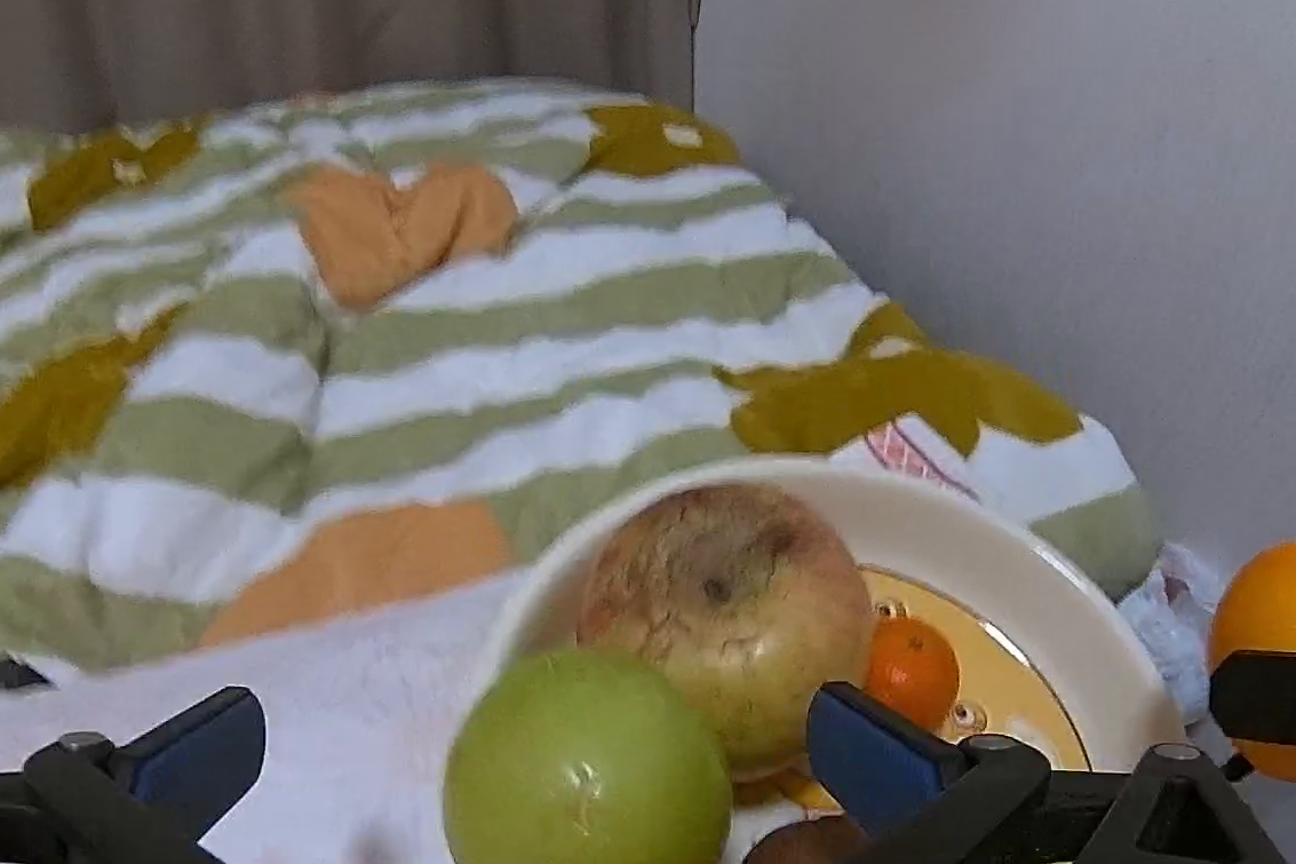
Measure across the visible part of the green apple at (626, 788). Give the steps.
Actual size ≈ 5.3 cm
Endpoints: (444, 788), (730, 788)
Apparent size = 730 − 444 = 286 px
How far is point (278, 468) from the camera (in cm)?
54.5
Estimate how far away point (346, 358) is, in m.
0.654
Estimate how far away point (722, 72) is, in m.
1.084
